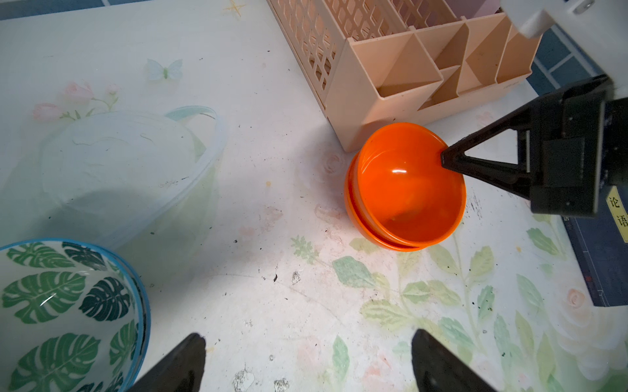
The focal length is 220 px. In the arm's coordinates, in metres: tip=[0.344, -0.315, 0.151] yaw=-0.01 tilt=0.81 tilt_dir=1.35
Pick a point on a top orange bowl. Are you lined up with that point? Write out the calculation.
Top orange bowl: at (410, 193)
Spot straight below the gripper: (279, 304)
Error right in the picture ≈ 0.133 m
Error up in the picture ≈ 0.104 m
Picture right, in the arm's axes = (cos(yaw), sin(yaw)) = (cos(-0.01), sin(-0.01)) = (1.000, -0.010)
Picture up, in the arm's axes = (-sin(yaw), cos(yaw)) = (0.010, 1.000)
Move = error right × picture right + error up × picture up = 0.133 × (1.000, -0.010) + 0.104 × (0.010, 1.000) = (0.134, 0.103) m
New position = tip + move = (0.344, -0.315) + (0.134, 0.103) = (0.478, -0.212) m
Distance to move = √(0.134² + 0.103²) = 0.169 m
Lined up (within 0.02 m)? 0.169 ≥ 0.02, so no
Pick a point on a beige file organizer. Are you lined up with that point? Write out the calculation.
Beige file organizer: at (387, 72)
Spot straight below the gripper: (279, 304)
Error right in the picture ≈ 0.110 m
Error up in the picture ≈ 0.235 m
Picture right, in the arm's axes = (cos(yaw), sin(yaw)) = (cos(-0.01), sin(-0.01)) = (1.000, -0.010)
Picture up, in the arm's axes = (-sin(yaw), cos(yaw)) = (0.010, 1.000)
Move = error right × picture right + error up × picture up = 0.110 × (1.000, -0.010) + 0.235 × (0.010, 1.000) = (0.112, 0.234) m
New position = tip + move = (0.344, -0.315) + (0.112, 0.234) = (0.456, -0.081) m
Distance to move = √(0.112² + 0.234²) = 0.259 m
Lined up (within 0.02 m)? 0.259 ≥ 0.02, so no
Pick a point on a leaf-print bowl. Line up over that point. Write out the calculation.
Leaf-print bowl: at (75, 315)
Spot straight below the gripper: (279, 304)
Error right in the picture ≈ -0.166 m
Error up in the picture ≈ -0.003 m
Picture right, in the arm's axes = (cos(yaw), sin(yaw)) = (cos(-0.01), sin(-0.01)) = (1.000, -0.010)
Picture up, in the arm's axes = (-sin(yaw), cos(yaw)) = (0.010, 1.000)
Move = error right × picture right + error up × picture up = -0.166 × (1.000, -0.010) + (-0.003) × (0.010, 1.000) = (-0.166, -0.001) m
New position = tip + move = (0.344, -0.315) + (-0.166, -0.001) = (0.178, -0.316) m
Distance to move = √((-0.166)² + (-0.001)²) = 0.166 m
Lined up before moving (within 0.02 m)? 0.166 ≥ 0.02, so no
